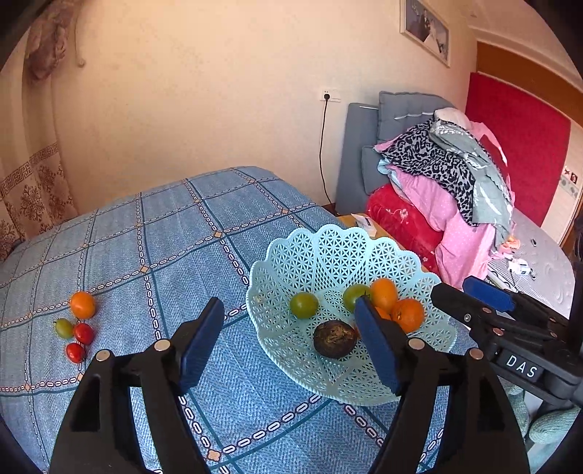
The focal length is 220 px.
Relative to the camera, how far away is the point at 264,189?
17.76 inches

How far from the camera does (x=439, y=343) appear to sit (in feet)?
0.541

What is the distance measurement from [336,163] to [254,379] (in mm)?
1563

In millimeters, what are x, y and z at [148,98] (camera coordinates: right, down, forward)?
(-641, -646, 714)

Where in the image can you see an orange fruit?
[83, 305]

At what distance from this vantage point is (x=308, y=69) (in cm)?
101.2

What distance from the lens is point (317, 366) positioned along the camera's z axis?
0.179 meters

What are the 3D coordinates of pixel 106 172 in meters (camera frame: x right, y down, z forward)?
(-0.888, -0.332, 0.783)

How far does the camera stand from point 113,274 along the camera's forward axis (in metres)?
0.257

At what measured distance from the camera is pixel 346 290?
235 millimetres

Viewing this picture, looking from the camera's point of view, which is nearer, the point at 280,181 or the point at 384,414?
the point at 384,414

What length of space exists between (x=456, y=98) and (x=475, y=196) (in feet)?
7.564

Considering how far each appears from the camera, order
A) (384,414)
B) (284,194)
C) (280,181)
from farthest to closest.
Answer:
(280,181)
(284,194)
(384,414)

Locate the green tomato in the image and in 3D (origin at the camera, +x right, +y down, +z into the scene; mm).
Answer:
[303,305], at (15, 65, 220)

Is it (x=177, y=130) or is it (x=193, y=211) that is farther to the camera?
(x=177, y=130)

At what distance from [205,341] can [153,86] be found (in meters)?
1.117

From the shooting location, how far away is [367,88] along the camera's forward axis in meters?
1.253

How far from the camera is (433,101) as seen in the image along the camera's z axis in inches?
53.04

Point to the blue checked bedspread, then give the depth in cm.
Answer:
(153, 255), 29.5 cm

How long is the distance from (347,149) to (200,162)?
3.193 feet
